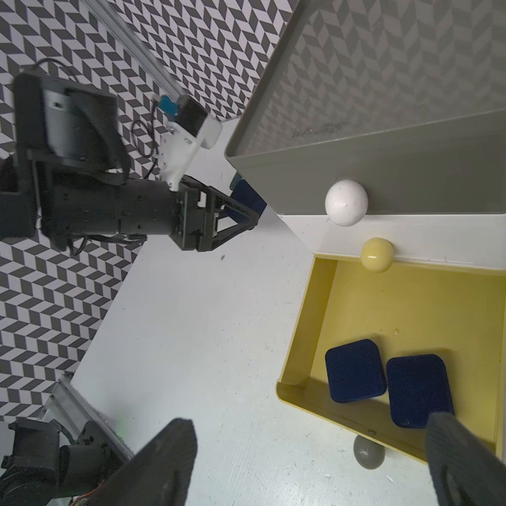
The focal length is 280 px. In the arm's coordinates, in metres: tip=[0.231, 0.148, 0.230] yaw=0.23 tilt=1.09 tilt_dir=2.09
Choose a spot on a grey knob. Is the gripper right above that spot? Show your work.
Grey knob: at (368, 452)
Where the gripper would land: (416, 443)
Gap right in the image ≈ -0.037 m
Gap up in the image ≈ -0.007 m
Image right, in the arm's axes = (cos(yaw), sin(yaw)) = (cos(0.23), sin(0.23)) = (0.974, 0.228)
Image up, in the arm's axes = (-sin(yaw), cos(yaw)) = (-0.228, 0.974)
Move = gap right × image right + gap up × image up = -0.037 × (0.974, 0.228) + (-0.007) × (-0.228, 0.974) = (-0.034, -0.015) m
New position = tip + move = (0.231, 0.148) + (-0.034, -0.015) = (0.197, 0.133) m
Distance to move = √((-0.034)² + (-0.015)²) = 0.037 m
Lined up (within 0.02 m)? 0.037 ≥ 0.02, so no
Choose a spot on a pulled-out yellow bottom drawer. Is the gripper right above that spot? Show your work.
Pulled-out yellow bottom drawer: at (421, 310)
Where the gripper would land: (416, 443)
Gap right in the image ≈ 0.031 m
Gap up in the image ≈ 0.114 m
Image right, in the arm's axes = (cos(yaw), sin(yaw)) = (cos(0.23), sin(0.23)) = (0.974, 0.228)
Image up, in the arm's axes = (-sin(yaw), cos(yaw)) = (-0.228, 0.974)
Move = gap right × image right + gap up × image up = 0.031 × (0.974, 0.228) + 0.114 × (-0.228, 0.974) = (0.004, 0.118) m
New position = tip + move = (0.231, 0.148) + (0.004, 0.118) = (0.235, 0.266) m
Distance to move = √(0.004² + 0.118²) = 0.118 m
Lined up (within 0.02 m)? 0.118 ≥ 0.02, so no
